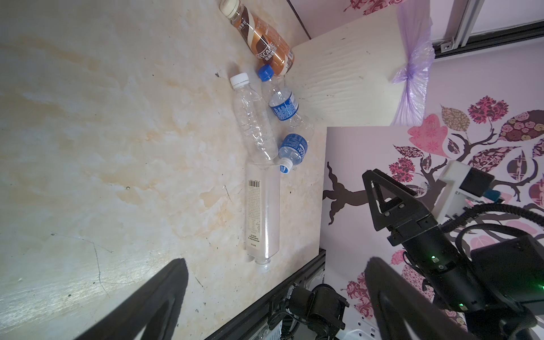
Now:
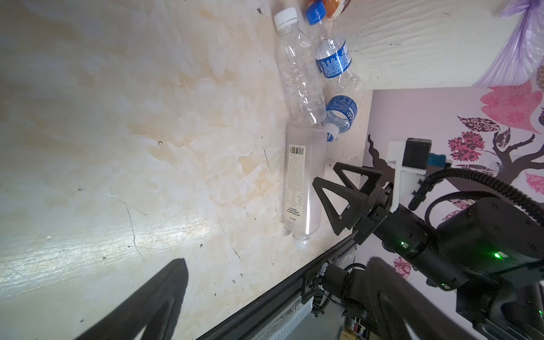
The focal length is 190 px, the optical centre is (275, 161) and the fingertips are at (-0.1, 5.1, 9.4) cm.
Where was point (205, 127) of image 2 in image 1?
[169, 171]
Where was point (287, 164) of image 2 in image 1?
[247, 196]
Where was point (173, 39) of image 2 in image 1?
[142, 105]
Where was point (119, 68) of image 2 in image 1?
[95, 132]
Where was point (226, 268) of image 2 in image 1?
[189, 298]
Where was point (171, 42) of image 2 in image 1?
[141, 107]
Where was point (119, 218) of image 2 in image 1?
[87, 257]
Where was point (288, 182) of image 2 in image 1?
[248, 212]
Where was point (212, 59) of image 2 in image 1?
[176, 116]
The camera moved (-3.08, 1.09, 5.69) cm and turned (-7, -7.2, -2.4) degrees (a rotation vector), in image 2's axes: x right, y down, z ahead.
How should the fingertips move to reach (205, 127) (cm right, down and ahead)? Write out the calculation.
In image 1: (169, 171)
Lens distortion: small, but non-square pixels can throw off triangulation
Depth by eye ~ 21.8 cm
Right of the camera ~ -8.0 cm
Down from the camera ~ -3.7 cm
From the fingertips = (right, down, depth) - fingertips = (-8.0, -3.7, 21.8) - (-0.1, 5.1, 9.4) = (-7.9, -8.8, 12.4) cm
Between the fingers? no
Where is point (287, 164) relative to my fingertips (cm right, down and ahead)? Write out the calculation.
In image 1: (247, 196)
Lens distortion: small
With the camera's turn undone = (247, 196) rotated by (7, 7.2, 2.4) degrees = (270, 171)
Parallax in x = 270 - 287 = -17 px
Pixels from centre = 270 - 275 = -5 px
Depth = (focal length * move right - pixels from centre * move ahead) / parallax = (190 * (-3.08) - (-5) * 5.69) / (-17) = (-585.2 - (-28.45)) / (-17) = -556.75 / (-17) = 32.8 cm
Right of the camera = (x - centre x) * depth / focal length = (287 - 275) * 32.8 / 190 = 2.1 cm
Down from the camera = (y - centre y) * depth / focal length = (164 - 161) * 32.8 / 190 = 0.5 cm
From the fingertips = (right, down, depth) - fingertips = (2.1, 0.5, 32.8) - (-0.1, 5.1, 9.4) = (2.2, -4.6, 23.4) cm
Between the fingers? no
